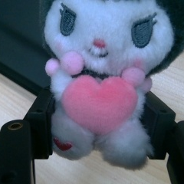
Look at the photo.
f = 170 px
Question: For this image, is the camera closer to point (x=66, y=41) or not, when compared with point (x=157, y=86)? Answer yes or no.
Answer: Yes

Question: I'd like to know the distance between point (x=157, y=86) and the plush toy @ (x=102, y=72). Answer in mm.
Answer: 159

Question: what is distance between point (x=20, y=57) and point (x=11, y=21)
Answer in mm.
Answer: 56

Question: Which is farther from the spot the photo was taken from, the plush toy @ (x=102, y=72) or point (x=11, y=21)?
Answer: point (x=11, y=21)

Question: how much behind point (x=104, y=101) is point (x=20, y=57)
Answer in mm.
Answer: 149

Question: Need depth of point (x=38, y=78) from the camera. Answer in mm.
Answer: 221

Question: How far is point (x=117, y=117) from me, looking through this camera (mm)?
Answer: 76

